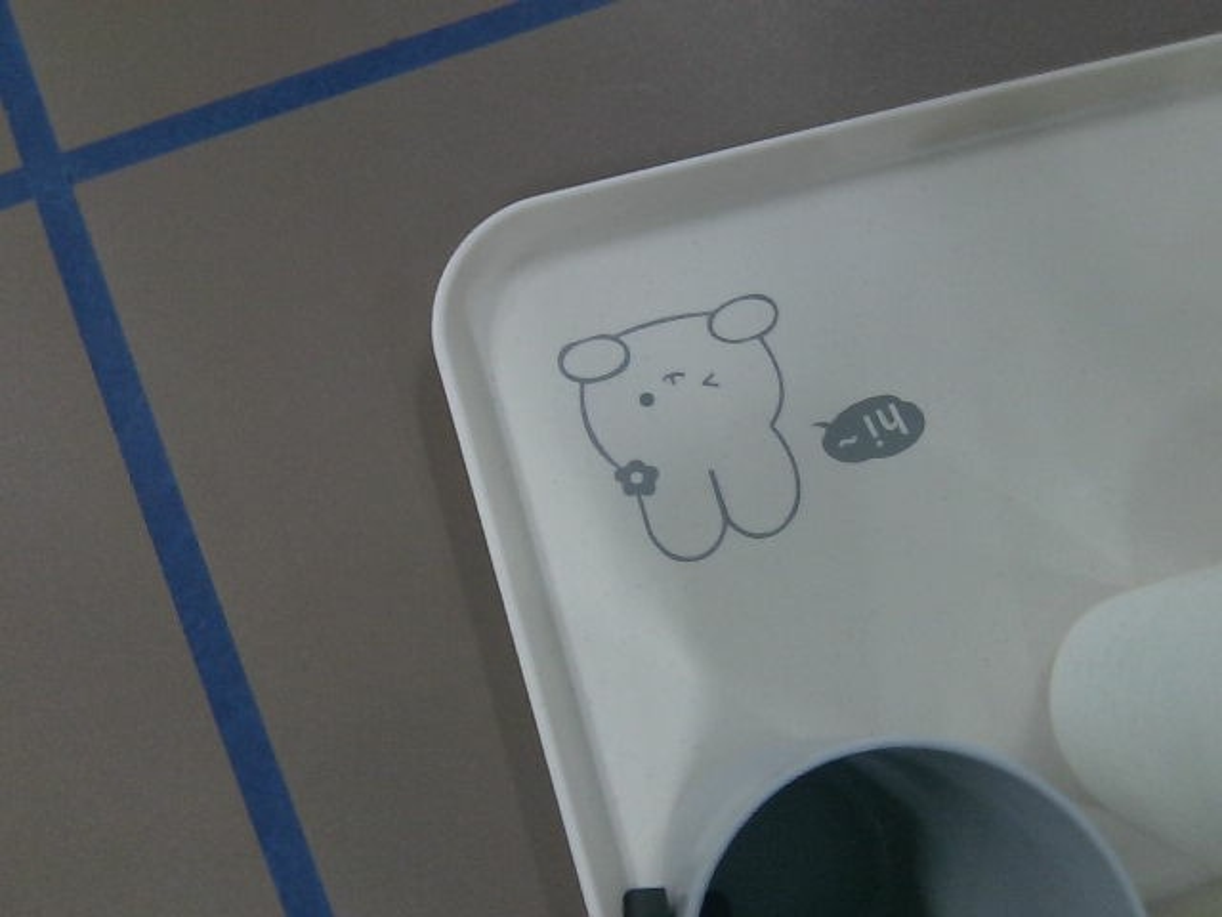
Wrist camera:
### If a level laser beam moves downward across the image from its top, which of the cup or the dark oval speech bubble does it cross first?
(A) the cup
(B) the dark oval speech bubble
B

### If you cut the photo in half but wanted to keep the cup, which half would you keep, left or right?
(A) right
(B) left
A

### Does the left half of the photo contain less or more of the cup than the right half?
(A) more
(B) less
B

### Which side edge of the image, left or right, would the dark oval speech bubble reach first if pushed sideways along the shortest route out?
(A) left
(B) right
B

